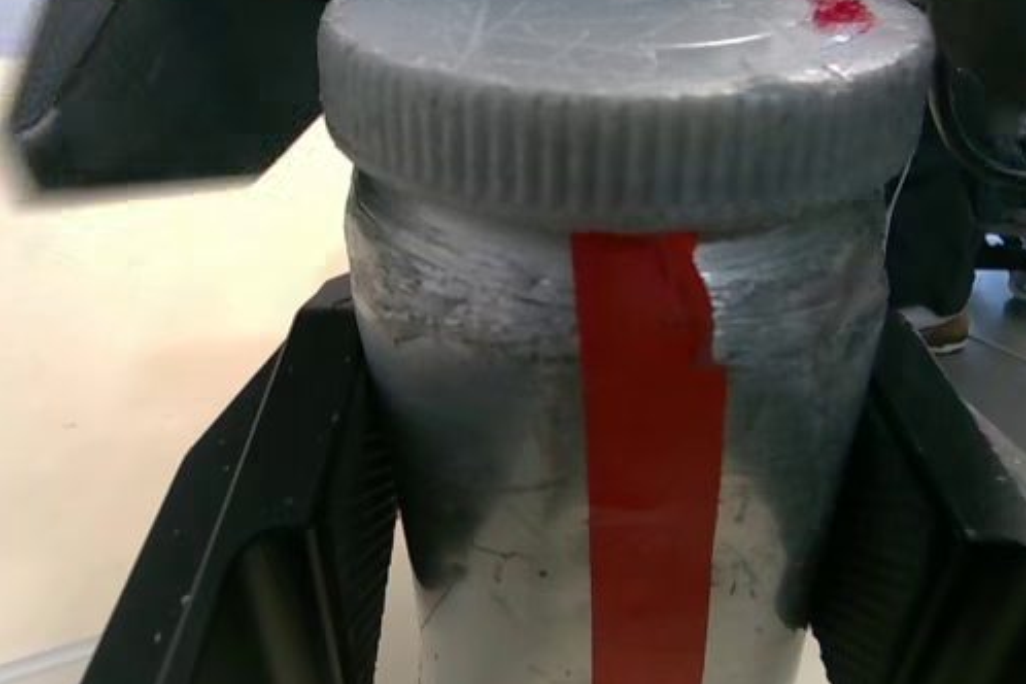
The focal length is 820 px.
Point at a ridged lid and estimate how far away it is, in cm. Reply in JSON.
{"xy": [586, 89], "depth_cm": 5.2}
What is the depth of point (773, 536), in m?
0.066
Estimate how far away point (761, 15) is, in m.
0.064
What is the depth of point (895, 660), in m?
0.062
